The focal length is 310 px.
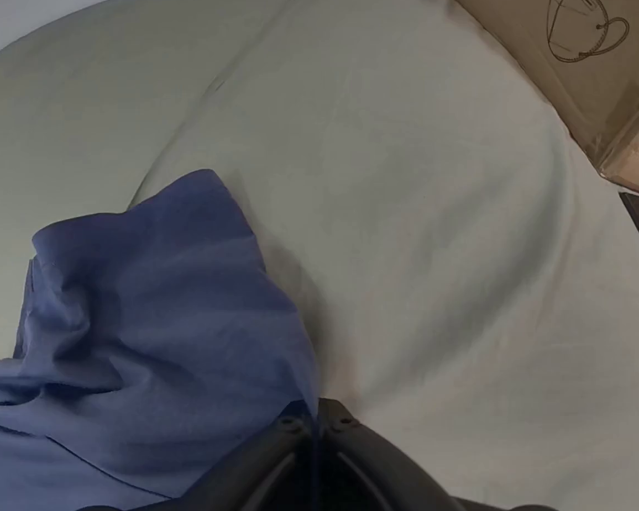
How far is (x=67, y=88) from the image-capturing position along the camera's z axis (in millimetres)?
239

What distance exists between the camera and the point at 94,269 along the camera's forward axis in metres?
0.137

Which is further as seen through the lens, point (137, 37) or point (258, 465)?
point (137, 37)

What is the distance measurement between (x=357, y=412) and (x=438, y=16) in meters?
0.527

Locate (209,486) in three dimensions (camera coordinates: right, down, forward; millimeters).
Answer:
(-25, 52, 55)

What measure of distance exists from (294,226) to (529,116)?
26.9cm

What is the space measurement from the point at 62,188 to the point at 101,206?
0.165ft

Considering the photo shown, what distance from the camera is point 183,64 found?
24.6cm

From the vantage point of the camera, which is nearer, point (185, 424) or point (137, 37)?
point (185, 424)

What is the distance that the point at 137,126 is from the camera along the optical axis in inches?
7.87

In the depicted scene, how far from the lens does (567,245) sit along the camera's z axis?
0.175m

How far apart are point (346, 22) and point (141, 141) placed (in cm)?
27.9

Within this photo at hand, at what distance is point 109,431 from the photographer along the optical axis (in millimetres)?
99

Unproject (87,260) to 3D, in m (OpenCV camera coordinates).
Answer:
(-0.122, 0.001, 0.136)

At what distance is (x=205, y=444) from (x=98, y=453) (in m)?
0.051

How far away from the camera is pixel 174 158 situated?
7.24 inches

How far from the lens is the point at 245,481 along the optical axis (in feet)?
0.190

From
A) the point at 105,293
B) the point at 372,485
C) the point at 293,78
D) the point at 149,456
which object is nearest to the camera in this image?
the point at 372,485

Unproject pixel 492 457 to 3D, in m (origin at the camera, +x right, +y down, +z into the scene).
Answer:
(0.082, 0.093, 0.112)

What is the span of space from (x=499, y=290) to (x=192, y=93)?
0.261 m

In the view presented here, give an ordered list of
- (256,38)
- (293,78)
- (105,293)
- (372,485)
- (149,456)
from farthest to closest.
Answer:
(256,38) → (293,78) → (105,293) → (149,456) → (372,485)

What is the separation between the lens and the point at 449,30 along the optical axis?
34.1 centimetres

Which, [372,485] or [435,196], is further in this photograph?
[435,196]
